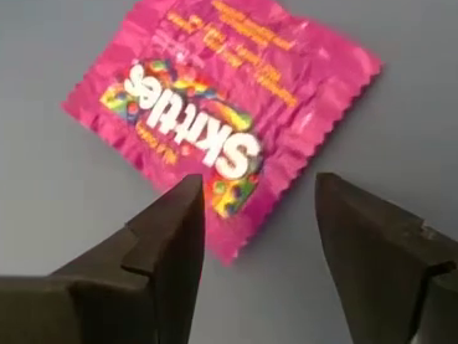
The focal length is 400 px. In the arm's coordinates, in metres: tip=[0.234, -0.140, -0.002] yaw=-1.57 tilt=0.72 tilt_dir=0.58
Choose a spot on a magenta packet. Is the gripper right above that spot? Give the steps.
Magenta packet: pixel (221, 124)
Spot straight below the gripper: (270, 200)
Offset right in the image ~ -0.014 m
Offset up in the image ~ 0.023 m
Image right, in the arm's axes = (cos(yaw), sin(yaw)) = (cos(-1.57), sin(-1.57)) = (0.001, -1.000)
Image up, in the arm's axes = (-sin(yaw), cos(yaw)) = (1.000, 0.001)
Move = offset right * image right + offset up * image up = -0.014 * (0.001, -1.000) + 0.023 * (1.000, 0.001) = (0.023, 0.014) m
New position = tip + move = (0.234, -0.140) + (0.023, 0.014) = (0.257, -0.126) m
Length of the move = sqrt(0.023**2 + 0.014**2) = 0.027 m
Lined up (within 0.02 m)? 0.027 >= 0.02, so no
